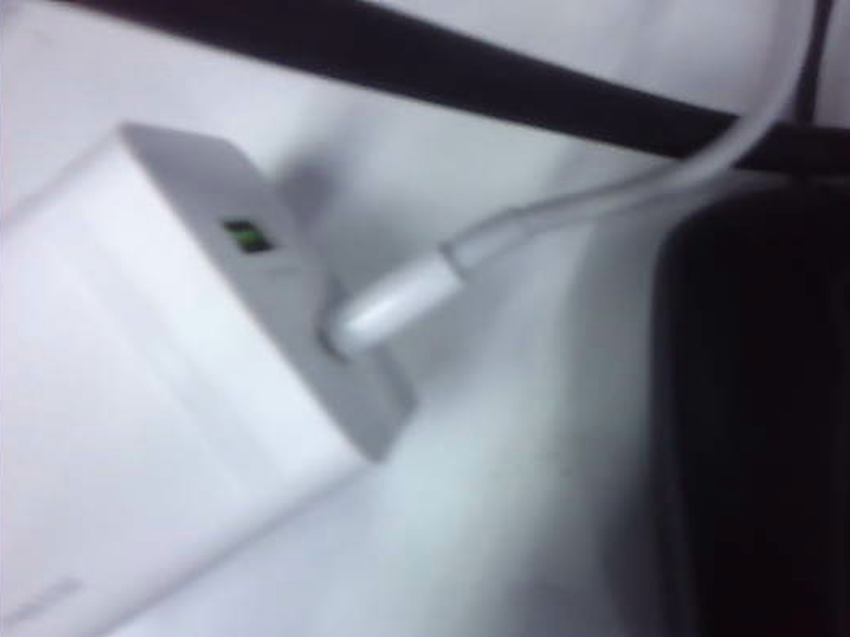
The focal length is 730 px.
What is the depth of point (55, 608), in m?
0.085
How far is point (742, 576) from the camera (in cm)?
10.4
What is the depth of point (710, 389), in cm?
10.7
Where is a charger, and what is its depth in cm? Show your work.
Pixel: (155, 371)
Edge pixels: (0, 224), (217, 555)
Span in the image = sqrt((217 - 0)^2 + (555 - 224)^2) = 396 px
True span: about 4.3 cm
Depth = focal length * true span / span in the image = 730 * 4.3 / 396 = 7.9 cm
